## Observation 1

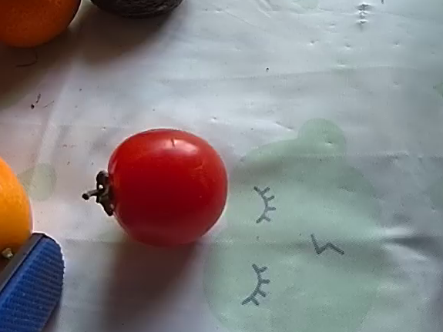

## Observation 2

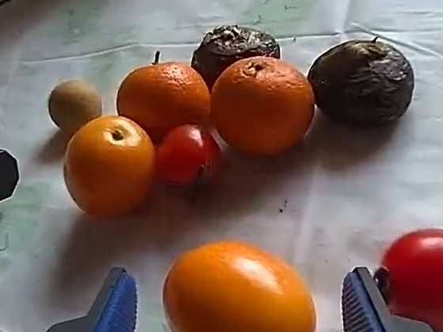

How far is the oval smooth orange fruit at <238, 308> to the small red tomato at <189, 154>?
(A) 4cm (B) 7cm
B
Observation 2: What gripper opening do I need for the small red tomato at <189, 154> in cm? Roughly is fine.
2cm.
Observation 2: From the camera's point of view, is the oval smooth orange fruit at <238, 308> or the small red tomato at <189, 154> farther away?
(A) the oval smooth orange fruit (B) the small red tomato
B
